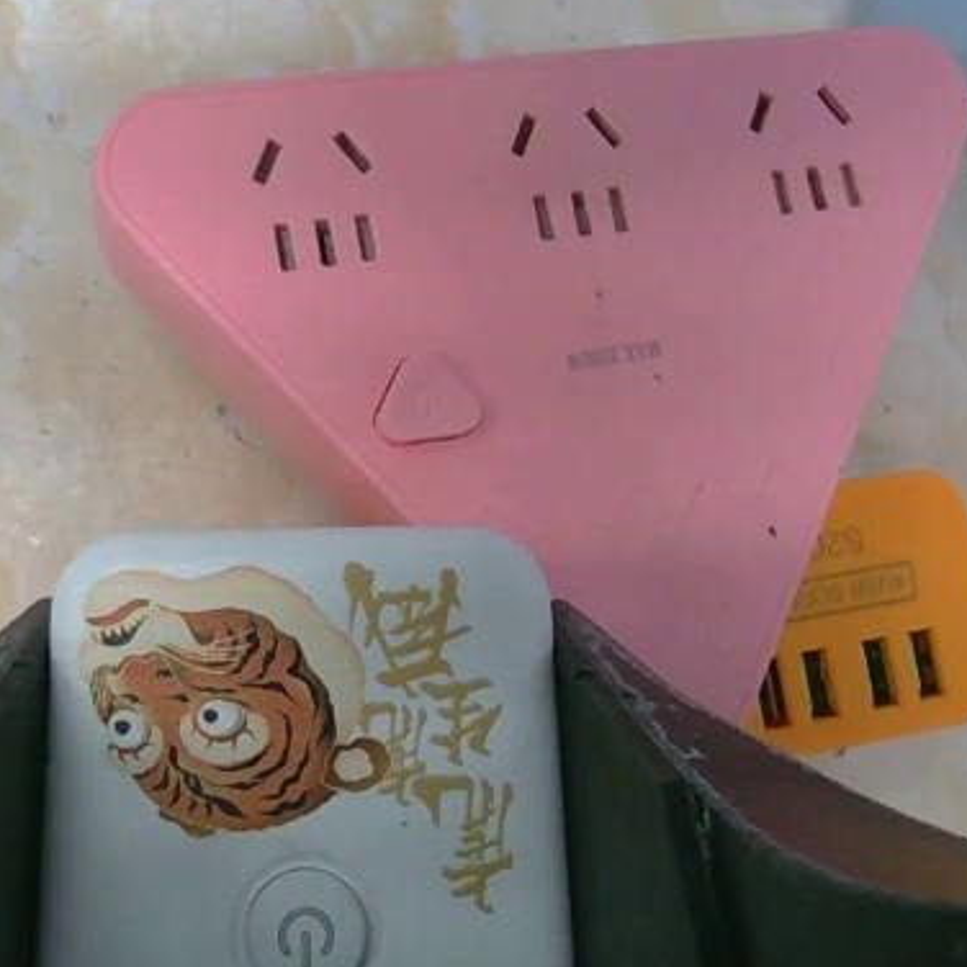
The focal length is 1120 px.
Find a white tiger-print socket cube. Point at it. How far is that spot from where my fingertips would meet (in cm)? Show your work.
Where the fingertips would meet: pixel (315, 639), depth ≈ 14.9 cm
White tiger-print socket cube: pixel (302, 831), depth ≈ 11.5 cm
Ahead = object depth − fingertip depth = 11.5 − 14.9 = -3.4 cm
Right of the fingertips ≈ -0.1 cm
Down from the fingertips ≈ 1.5 cm
Distance = √(ahead² + right² + down²) = √((-3.4)² + (-0.1)² + 1.5²) = 3.7 cm
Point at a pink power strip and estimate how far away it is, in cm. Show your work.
Pixel: (531, 273)
Edges: (126, 113), (867, 392)
Span in the image = √((867 − 126)² + (392 − 113)²) = 792 px
Physical span ≈ 12.6 cm
Depth = focal length × physical span / span in the image = 1120 × 12.6 / 792 = 17.8 cm
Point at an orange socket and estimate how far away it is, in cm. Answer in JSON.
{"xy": [885, 669], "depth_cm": 20.4}
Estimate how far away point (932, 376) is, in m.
0.246
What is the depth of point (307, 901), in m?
0.113
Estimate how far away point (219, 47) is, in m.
0.233
